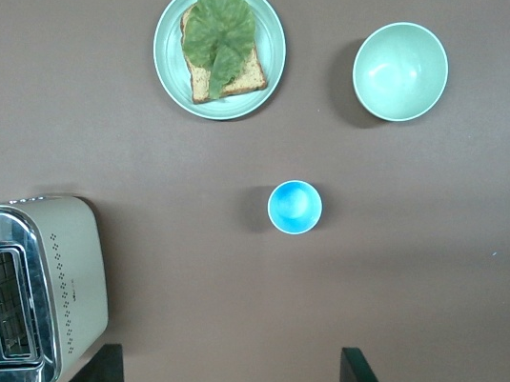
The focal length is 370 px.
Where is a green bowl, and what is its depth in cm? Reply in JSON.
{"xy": [399, 71], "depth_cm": 56.4}
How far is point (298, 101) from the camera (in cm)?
58.3
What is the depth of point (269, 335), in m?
0.647
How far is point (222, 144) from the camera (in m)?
0.596
